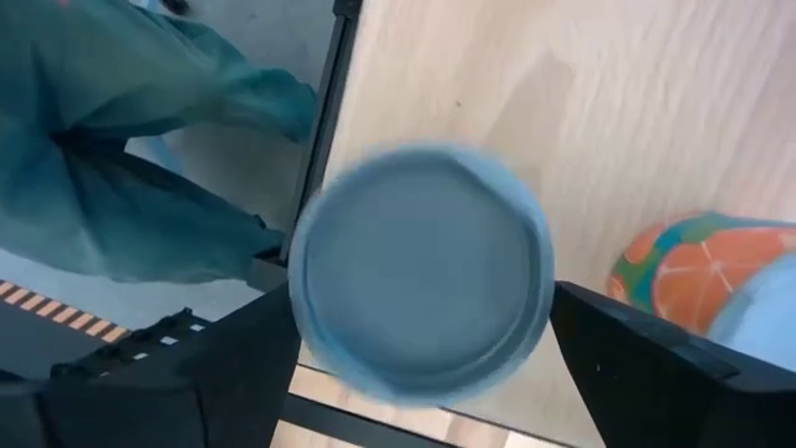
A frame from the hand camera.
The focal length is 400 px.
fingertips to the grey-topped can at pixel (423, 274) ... 0.008 metres.
